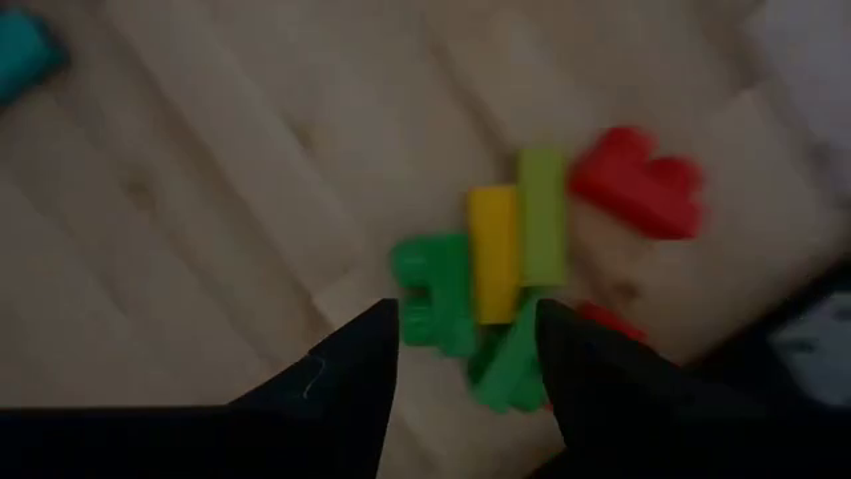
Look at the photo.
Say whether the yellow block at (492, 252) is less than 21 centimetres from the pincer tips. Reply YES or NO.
YES

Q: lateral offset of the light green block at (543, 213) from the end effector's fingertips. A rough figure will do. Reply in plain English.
It comes to 5 centimetres to the right.

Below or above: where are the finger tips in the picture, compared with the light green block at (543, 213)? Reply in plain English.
The finger tips appear below the light green block at (543, 213) in the picture.

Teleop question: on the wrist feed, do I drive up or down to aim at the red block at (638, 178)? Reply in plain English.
In the picture, up.

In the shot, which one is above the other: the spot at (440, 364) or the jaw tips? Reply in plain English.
In the shot, the jaw tips are above the spot at (440, 364).

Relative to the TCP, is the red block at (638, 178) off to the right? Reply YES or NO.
YES

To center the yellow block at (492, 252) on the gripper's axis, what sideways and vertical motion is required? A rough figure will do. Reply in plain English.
Go 2 centimetres to the right and 3 centimetres down.

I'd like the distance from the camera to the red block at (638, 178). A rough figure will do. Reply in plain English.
Around 21 centimetres.

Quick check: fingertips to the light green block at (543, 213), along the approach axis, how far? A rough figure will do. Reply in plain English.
12 centimetres ahead.

